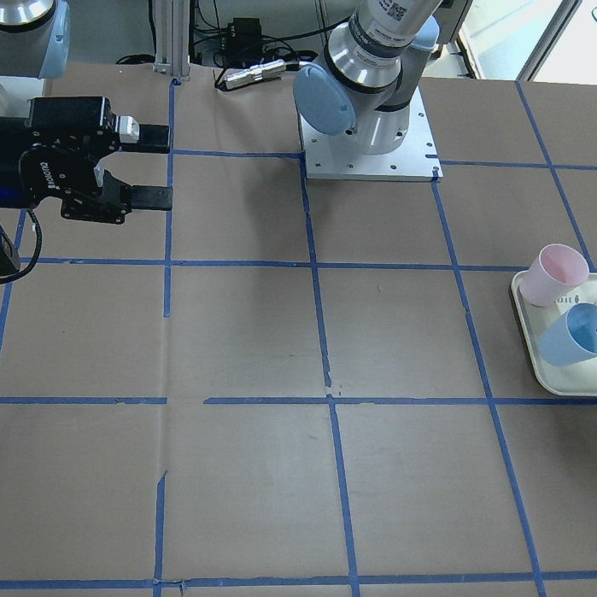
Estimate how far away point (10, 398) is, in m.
0.84
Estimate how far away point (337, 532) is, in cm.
77.3
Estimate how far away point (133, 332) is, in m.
0.91
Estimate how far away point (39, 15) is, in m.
0.88
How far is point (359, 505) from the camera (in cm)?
79.5
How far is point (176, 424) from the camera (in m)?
0.83
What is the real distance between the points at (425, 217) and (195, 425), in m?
0.56
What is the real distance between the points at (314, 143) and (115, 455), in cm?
66.7
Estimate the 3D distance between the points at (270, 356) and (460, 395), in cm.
28.5
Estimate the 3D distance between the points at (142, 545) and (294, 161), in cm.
70.5
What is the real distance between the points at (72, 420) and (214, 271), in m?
0.33
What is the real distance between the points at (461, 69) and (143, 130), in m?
2.20
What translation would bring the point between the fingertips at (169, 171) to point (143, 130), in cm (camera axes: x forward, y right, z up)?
-5.4, -1.6, 1.8
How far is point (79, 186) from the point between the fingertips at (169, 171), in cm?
7.9
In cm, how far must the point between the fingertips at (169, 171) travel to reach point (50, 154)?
9.9
